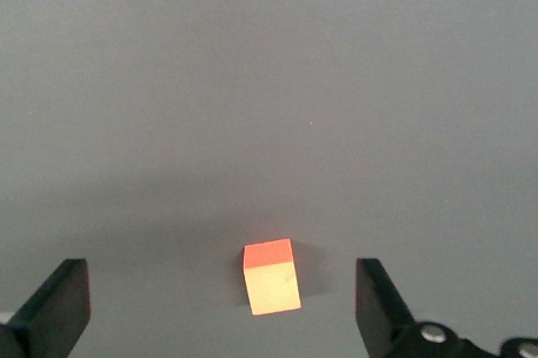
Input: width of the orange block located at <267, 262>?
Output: About 60 mm
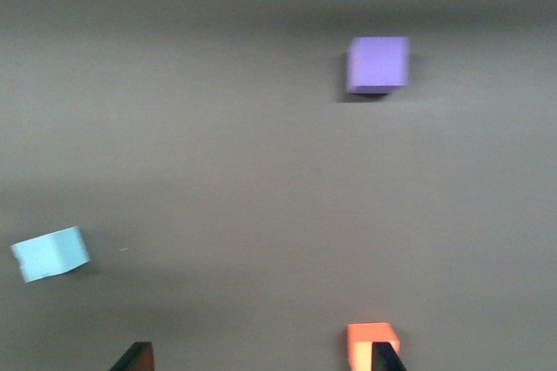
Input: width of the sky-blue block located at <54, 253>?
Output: About 58 mm
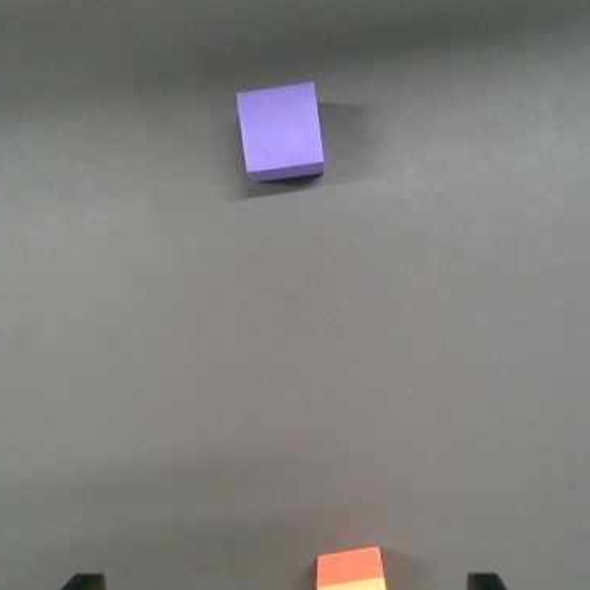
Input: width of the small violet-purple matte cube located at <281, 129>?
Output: About 62 mm
